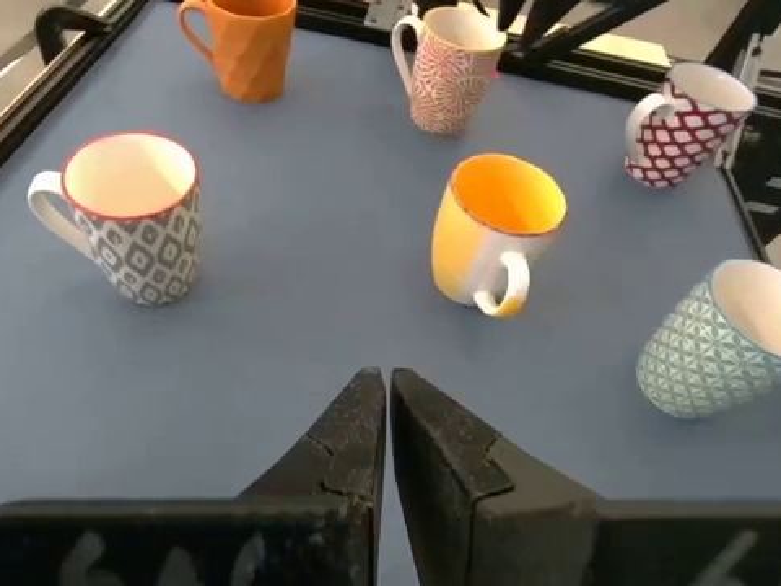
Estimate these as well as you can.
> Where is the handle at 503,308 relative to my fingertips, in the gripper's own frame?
Right: 0.104m / down: 0.078m / forward: 0.251m
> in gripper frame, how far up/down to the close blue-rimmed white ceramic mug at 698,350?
Down: 0.099m
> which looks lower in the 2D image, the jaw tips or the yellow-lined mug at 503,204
The jaw tips
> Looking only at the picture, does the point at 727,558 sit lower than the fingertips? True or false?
True
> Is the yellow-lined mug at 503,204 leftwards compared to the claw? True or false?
False
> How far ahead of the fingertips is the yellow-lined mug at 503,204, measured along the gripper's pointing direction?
Around 0.325m
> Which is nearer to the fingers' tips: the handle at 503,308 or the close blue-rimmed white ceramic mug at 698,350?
The handle
